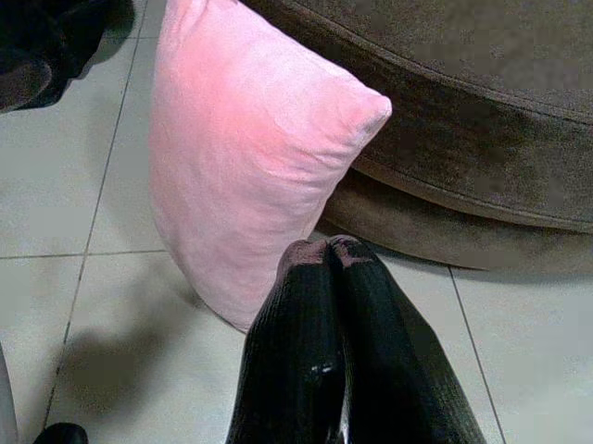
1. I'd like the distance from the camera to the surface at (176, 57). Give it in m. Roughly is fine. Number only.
0.33
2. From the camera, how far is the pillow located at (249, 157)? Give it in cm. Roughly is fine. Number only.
29
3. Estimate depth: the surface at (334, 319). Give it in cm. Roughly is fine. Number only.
6
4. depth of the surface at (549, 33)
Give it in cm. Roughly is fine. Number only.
27
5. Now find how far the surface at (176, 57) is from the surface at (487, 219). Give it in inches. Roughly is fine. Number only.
15
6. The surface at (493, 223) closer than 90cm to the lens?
Yes.
